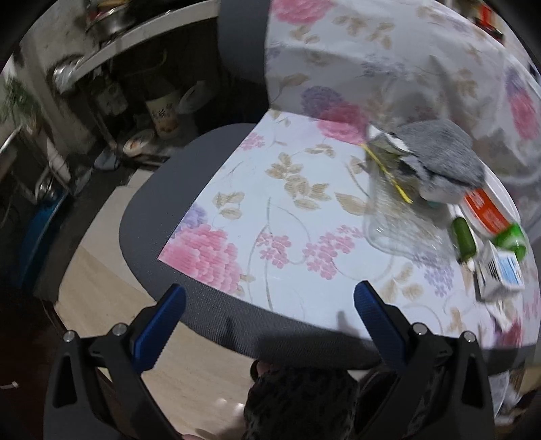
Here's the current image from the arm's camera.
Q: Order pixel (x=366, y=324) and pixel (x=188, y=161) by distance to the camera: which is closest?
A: Pixel (x=366, y=324)
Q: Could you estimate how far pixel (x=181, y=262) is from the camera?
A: 21.7cm
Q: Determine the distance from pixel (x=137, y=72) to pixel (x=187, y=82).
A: 35.9cm
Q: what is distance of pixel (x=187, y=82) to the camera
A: 84.3cm
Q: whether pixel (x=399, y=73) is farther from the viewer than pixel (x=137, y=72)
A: Nope
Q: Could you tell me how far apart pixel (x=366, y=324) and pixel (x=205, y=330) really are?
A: 16.3cm
